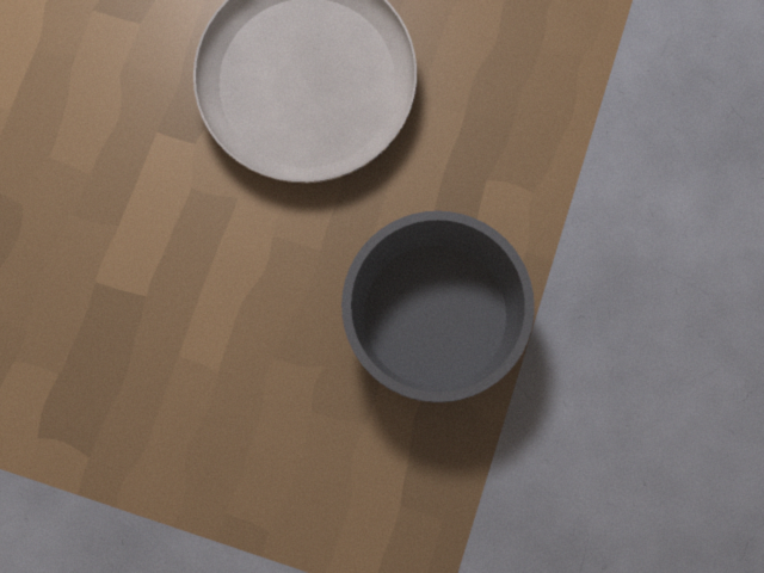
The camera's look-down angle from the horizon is 81°.
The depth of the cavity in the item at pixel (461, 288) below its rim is 0.037m.
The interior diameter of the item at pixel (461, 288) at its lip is 0.079m.
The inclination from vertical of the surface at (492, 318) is 90°.
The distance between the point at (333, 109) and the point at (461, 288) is 0.111m.
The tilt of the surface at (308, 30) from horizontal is 0°.
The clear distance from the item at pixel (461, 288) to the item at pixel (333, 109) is 0.037m.
